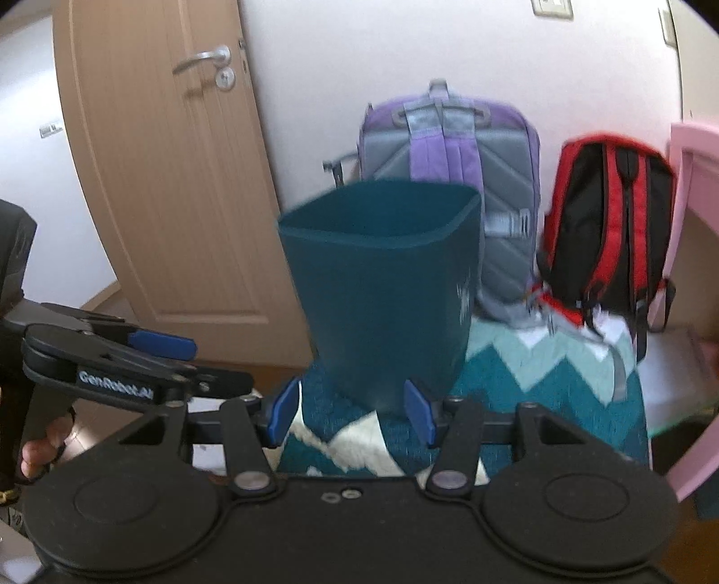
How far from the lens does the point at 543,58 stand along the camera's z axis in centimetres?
43.4

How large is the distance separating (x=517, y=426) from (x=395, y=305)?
0.27 metres

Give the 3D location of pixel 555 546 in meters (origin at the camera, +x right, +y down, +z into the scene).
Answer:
(0.031, 0.037, 0.035)

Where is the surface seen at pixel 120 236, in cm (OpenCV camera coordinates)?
(-83.2, -25.1, 96.8)

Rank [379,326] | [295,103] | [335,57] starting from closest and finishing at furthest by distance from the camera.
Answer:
[379,326] < [335,57] < [295,103]

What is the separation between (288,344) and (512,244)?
783mm

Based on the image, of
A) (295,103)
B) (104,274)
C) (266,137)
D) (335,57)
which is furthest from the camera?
(104,274)

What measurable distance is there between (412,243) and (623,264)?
0.49 m

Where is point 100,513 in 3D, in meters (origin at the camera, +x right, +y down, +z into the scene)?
(-0.044, 0.036, 0.037)

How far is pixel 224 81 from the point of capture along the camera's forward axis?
62.3cm

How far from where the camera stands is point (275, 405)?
0.346 ft

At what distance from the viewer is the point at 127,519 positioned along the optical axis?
0.04 metres

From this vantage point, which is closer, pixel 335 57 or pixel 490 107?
pixel 490 107

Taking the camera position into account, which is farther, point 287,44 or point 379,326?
point 287,44

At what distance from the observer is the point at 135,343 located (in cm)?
19.2

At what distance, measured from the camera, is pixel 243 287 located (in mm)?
991

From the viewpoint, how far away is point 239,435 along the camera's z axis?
0.07 metres

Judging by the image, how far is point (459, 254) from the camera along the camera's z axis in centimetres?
34.4

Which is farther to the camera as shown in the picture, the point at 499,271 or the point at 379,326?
the point at 499,271

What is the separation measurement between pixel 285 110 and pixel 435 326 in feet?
2.28

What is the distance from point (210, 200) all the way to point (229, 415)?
0.89 m

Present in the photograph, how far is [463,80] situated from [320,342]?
581mm

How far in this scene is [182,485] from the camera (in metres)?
0.05
